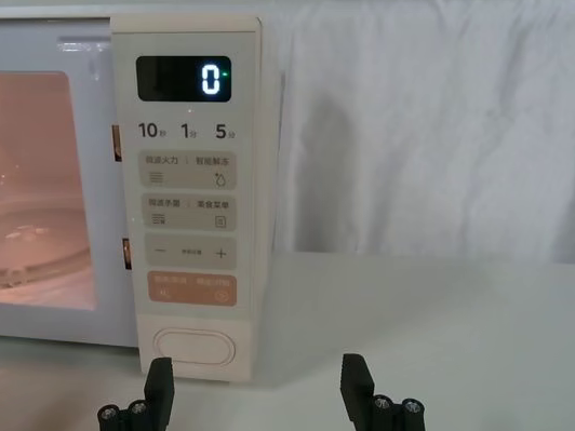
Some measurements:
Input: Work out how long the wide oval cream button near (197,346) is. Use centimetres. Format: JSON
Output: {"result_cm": 5.7}
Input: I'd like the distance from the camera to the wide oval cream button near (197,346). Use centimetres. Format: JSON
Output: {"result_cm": 29.6}
